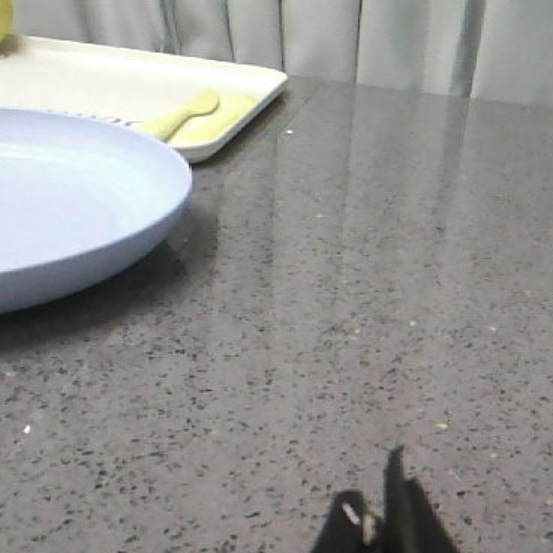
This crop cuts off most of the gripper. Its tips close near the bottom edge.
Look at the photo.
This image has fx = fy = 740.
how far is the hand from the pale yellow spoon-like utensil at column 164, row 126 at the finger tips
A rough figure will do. 445 millimetres
